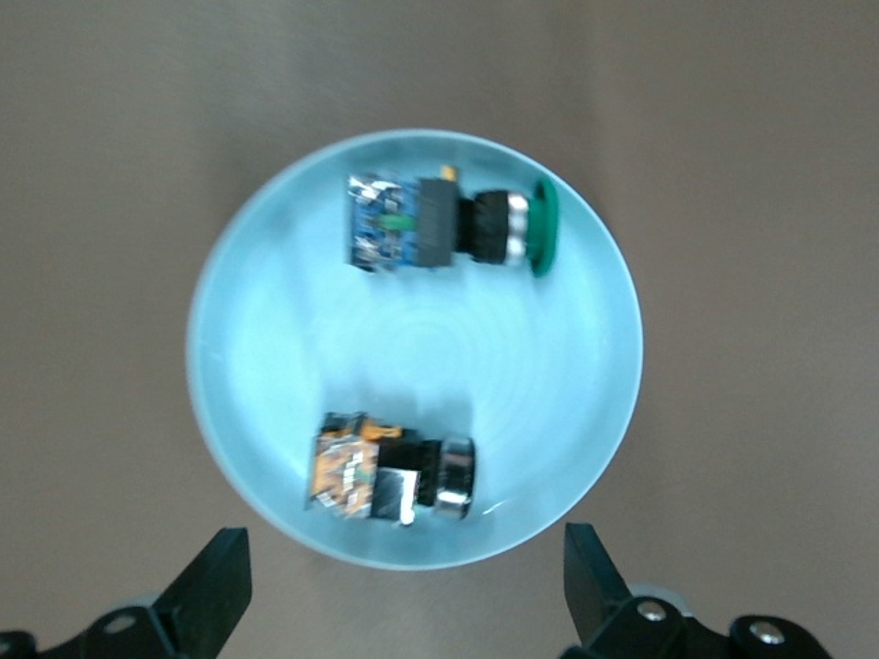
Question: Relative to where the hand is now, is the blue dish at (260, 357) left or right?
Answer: Left

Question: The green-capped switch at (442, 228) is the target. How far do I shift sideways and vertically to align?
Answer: Right 1.0 centimeters / up 9.8 centimeters

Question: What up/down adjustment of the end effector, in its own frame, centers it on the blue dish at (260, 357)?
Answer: Up 4.7 centimeters

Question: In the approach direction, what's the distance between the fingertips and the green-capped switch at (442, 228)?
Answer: 3.9 centimeters

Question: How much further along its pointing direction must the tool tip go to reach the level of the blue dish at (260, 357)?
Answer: 6.7 centimeters

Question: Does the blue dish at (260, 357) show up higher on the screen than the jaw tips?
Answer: Yes

